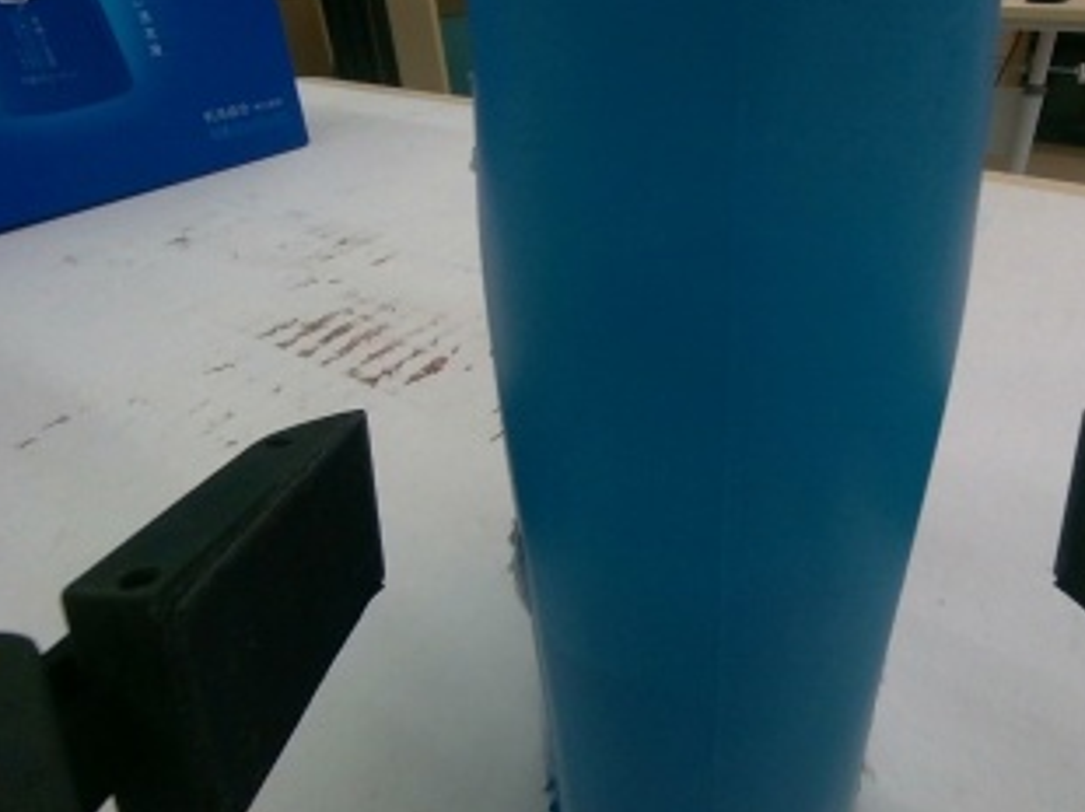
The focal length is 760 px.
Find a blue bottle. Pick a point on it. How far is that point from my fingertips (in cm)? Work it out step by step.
Where the fingertips would meet: pixel (710, 442), depth ~ 11.2 cm
Blue bottle: pixel (729, 127), depth ~ 4.9 cm
Forward = object depth - fingertip depth = 4.9 - 11.2 = -6.3 cm
Right of the fingertips ~ -0.4 cm
Down from the fingertips ~ -2.4 cm
Straight-line distance = sqrt(forward**2 + right**2 + down**2) = sqrt((-6.3)**2 + (-0.4)**2 + (-2.4)**2) = 6.8 cm
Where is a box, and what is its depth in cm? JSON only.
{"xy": [103, 89], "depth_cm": 36.0}
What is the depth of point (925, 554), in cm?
16.5
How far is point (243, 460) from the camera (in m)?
0.079
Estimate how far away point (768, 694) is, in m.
0.073
